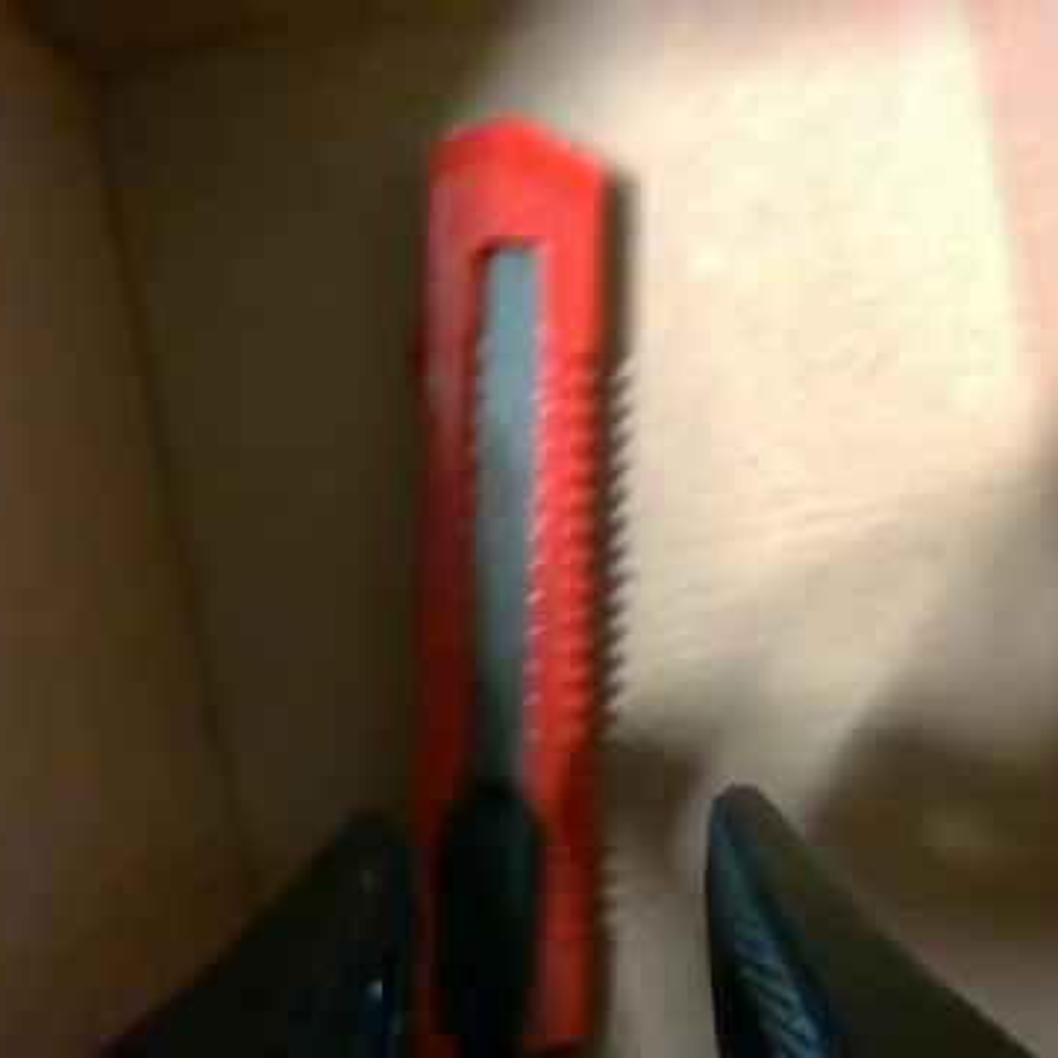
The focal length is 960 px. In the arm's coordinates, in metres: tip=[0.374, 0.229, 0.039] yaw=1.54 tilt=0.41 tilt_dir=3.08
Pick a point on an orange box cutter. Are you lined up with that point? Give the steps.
Orange box cutter: pixel (515, 192)
Where the gripper would land: (557, 768)
Gap right in the picture: about -0.005 m
Gap up in the picture: about 0.080 m
Picture right, in the arm's axes = (cos(yaw), sin(yaw)) = (cos(1.54), sin(1.54)) = (0.031, 1.000)
Picture up, in the arm's axes = (-sin(yaw), cos(yaw)) = (-1.000, 0.031)
Move = gap right * picture right + gap up * picture up = -0.005 * (0.031, 1.000) + 0.080 * (-1.000, 0.031) = (-0.080, -0.003) m
Target = tip + move = (0.374, 0.229) + (-0.080, -0.003) = (0.294, 0.226) m
Distance to move = sqrt((-0.080)^2 + (-0.003)^2) = 0.080 m
Lined up (within 0.02 m)? 0.080 >= 0.02, so no
